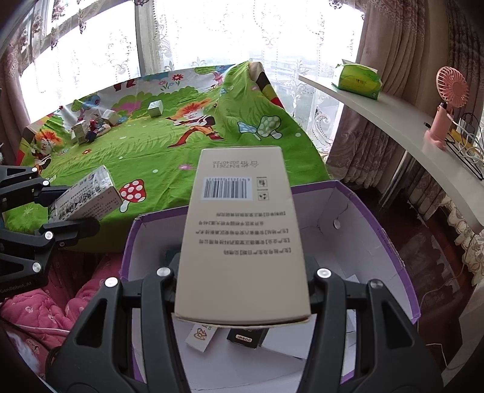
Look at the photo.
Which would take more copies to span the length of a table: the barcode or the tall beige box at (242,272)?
The barcode.
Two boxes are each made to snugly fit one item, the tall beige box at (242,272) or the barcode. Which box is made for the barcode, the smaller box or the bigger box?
The smaller box.
